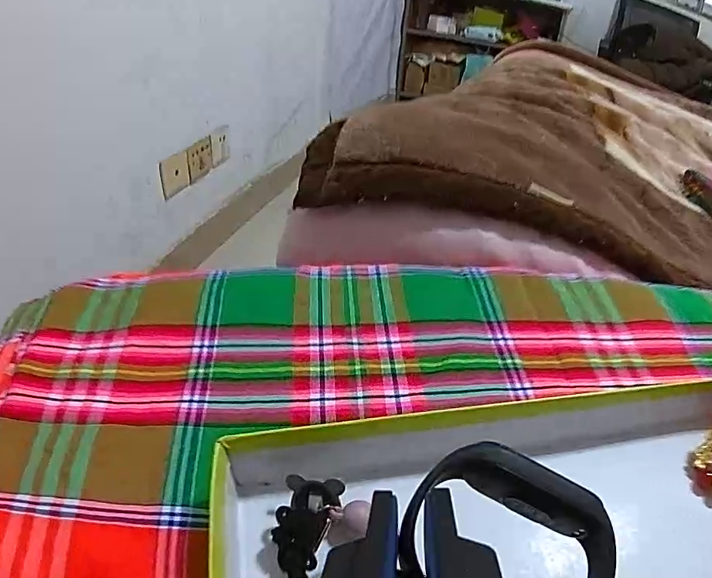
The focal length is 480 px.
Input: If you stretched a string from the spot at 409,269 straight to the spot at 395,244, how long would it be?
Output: ~8.3 centimetres
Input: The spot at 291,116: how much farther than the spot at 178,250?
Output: ~32.1 centimetres
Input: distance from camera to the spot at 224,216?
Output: ~124.0 centimetres
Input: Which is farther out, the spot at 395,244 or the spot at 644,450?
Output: the spot at 395,244
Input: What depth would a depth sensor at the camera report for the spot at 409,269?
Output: ~30.7 centimetres
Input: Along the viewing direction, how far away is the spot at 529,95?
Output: ~60.6 centimetres
